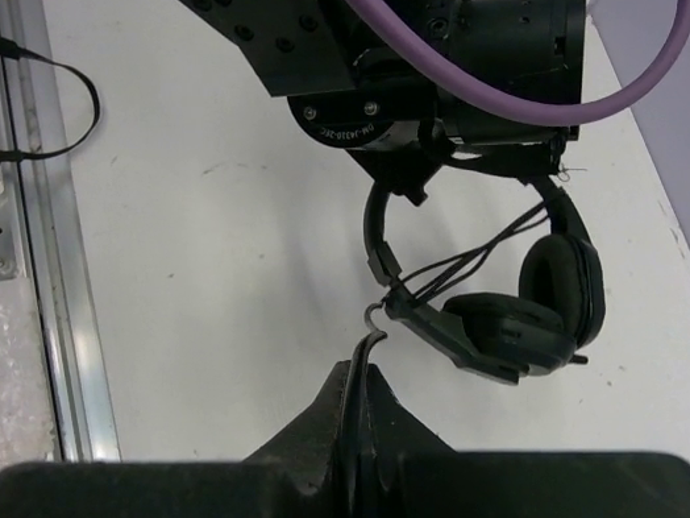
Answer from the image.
Q: Can you tell how far the black headphones located at column 508, row 322 is from the camera?
(A) 158 cm
(B) 73 cm
(C) 34 cm
A: C
Q: How far back from the lens is the spot at column 167, row 20?
(A) 53 cm
(B) 91 cm
(C) 155 cm
(D) 31 cm
A: A
Q: Camera distance of the spot at column 52, row 40?
(A) 49 cm
(B) 98 cm
A: A
Q: Given the spot at column 146, row 38 and the spot at column 652, row 223, return the one farther from the camera.
(A) the spot at column 146, row 38
(B) the spot at column 652, row 223
A: B
